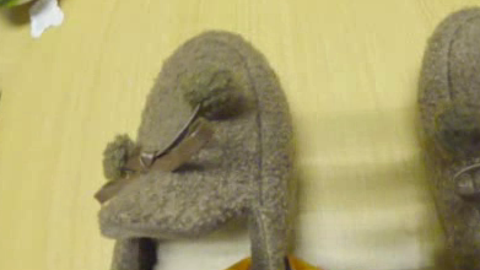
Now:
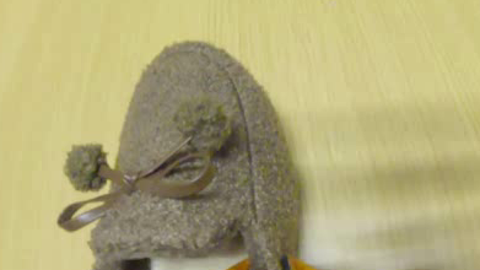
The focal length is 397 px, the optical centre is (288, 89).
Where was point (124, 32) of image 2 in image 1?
[332, 4]
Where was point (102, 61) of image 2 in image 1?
[317, 34]
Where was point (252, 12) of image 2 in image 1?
out of view
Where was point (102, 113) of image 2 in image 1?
[344, 89]
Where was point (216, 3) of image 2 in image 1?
out of view
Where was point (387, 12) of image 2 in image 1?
out of view
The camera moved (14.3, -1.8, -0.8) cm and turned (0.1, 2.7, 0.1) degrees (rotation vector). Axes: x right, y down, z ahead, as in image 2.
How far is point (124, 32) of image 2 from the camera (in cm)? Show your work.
In image 1: (332, 4)
Lens distortion: too large to triangulate
Estimated depth: about 28.1 cm
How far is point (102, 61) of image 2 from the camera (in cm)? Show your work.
In image 1: (317, 34)
Lens distortion: too large to triangulate
Estimated depth: about 26.6 cm
